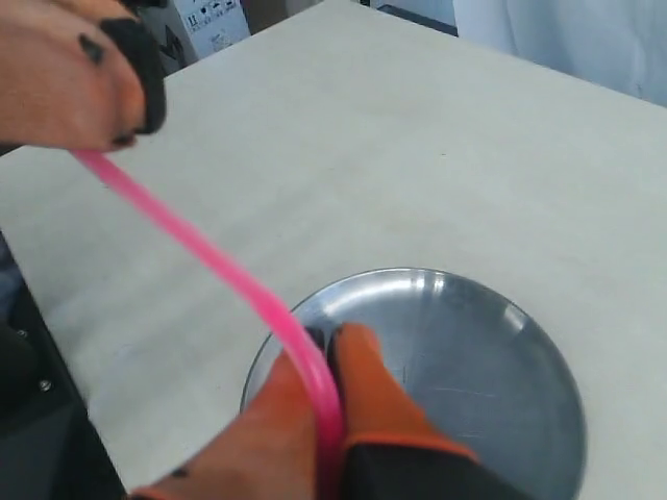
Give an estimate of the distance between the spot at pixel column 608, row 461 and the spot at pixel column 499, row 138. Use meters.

Looks like 0.37m.

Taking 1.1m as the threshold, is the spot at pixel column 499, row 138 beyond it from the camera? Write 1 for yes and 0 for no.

0

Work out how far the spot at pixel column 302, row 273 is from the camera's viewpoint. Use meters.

Maybe 0.52m.

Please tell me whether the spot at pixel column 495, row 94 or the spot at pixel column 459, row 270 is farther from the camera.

Looks like the spot at pixel column 495, row 94.

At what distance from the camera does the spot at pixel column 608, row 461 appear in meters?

I'd estimate 0.36m.

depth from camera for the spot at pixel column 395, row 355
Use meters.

Around 0.43m.

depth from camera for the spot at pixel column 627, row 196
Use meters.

It's about 0.53m away.

